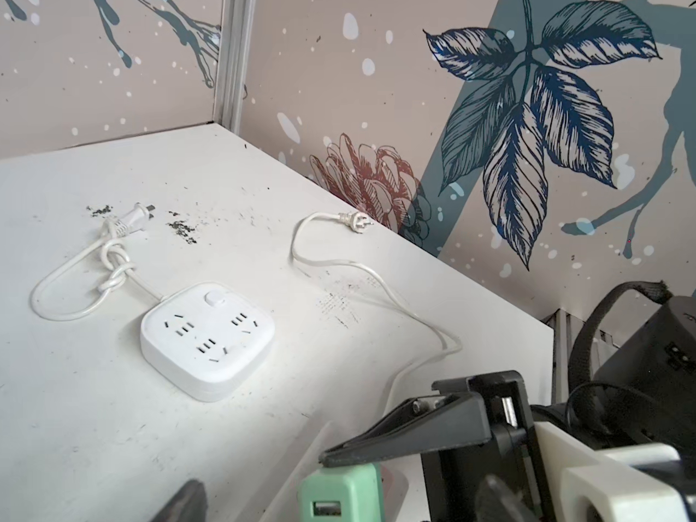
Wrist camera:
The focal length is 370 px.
Which side of the white square socket, right or left from the camera's view, is farther from the green adapter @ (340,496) for a hand to reach in? Left
Pulled directly away from the camera, would the green adapter lead the way ahead of the white square socket? No
If the arm carries something sideways from the white square socket to the green adapter, which direction does it move across the picture, left or right? Right
Using the usual image convention with the origin at the top-left corner, which has a greater row index: the white square socket or the green adapter? The green adapter
If pixel rows were numbered from the bottom of the photo upward, which of the white square socket or the green adapter would sit on a lower-numbered row? The green adapter
